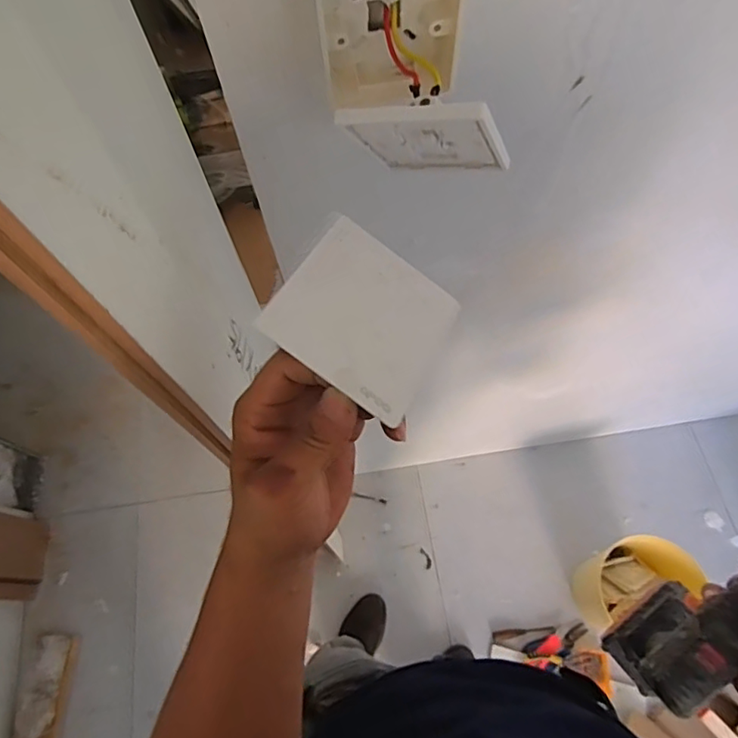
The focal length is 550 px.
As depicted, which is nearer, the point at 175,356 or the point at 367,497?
the point at 175,356

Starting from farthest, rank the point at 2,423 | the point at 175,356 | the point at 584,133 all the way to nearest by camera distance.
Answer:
the point at 2,423
the point at 584,133
the point at 175,356

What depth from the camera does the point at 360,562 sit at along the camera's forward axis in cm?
142.8

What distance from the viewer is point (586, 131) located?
1217mm

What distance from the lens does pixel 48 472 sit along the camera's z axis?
4.997ft

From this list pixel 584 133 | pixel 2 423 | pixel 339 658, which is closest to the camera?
pixel 339 658

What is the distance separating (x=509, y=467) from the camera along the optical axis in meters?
1.53

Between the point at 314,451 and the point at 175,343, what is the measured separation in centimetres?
9.0

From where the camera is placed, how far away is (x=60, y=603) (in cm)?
140.4

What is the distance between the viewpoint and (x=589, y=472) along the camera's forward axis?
150.7 centimetres

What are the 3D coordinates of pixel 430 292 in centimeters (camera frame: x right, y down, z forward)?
(3.4, -4.3, 30.1)

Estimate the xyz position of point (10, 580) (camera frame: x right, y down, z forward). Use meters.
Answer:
(-0.895, 0.526, 1.376)

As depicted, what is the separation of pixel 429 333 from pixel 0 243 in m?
0.20

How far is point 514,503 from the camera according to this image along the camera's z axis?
150.3cm

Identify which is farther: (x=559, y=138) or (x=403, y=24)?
(x=559, y=138)

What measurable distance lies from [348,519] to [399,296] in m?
1.23

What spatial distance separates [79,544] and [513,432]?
1211 mm

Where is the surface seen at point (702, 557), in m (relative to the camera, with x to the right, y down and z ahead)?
(0.840, 0.473, 1.426)

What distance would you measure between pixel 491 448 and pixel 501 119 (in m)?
0.84

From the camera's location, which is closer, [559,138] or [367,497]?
[559,138]

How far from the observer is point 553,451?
1.52 metres

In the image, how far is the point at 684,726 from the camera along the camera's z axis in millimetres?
1281

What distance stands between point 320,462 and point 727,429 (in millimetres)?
1547
